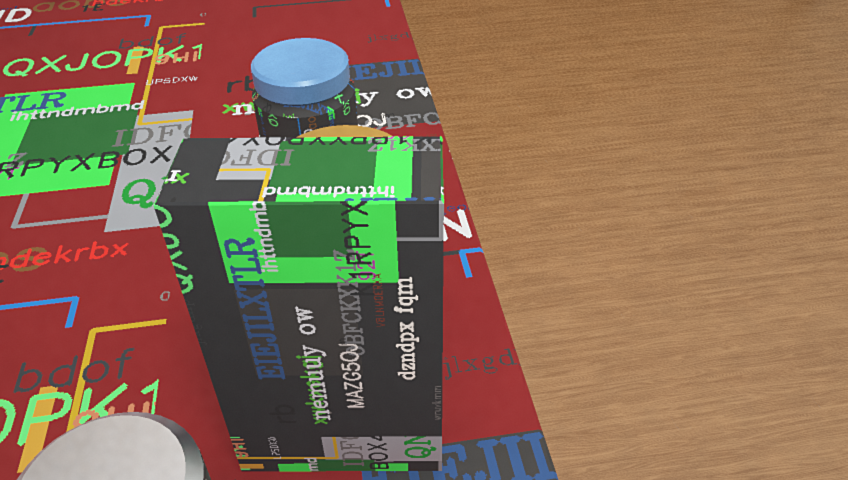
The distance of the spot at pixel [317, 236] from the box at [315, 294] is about 0.029m.
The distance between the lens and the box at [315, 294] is 0.270m.
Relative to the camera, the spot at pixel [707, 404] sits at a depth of 1.418m.
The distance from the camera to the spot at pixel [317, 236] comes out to 0.251m.
